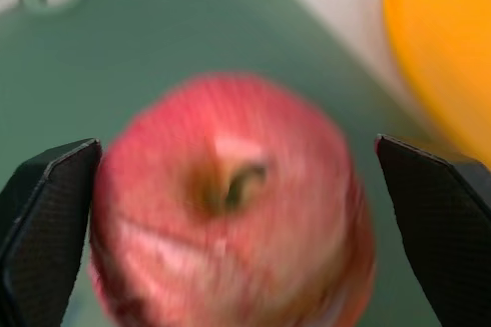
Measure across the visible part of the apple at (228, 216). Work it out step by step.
Actual size ≈ 6.2 cm
Endpoints: (91, 216), (369, 216)
Size in pixels = 369 - 91 = 278 px
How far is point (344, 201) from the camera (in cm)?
8.4
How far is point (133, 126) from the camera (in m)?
0.098
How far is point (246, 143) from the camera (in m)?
0.090
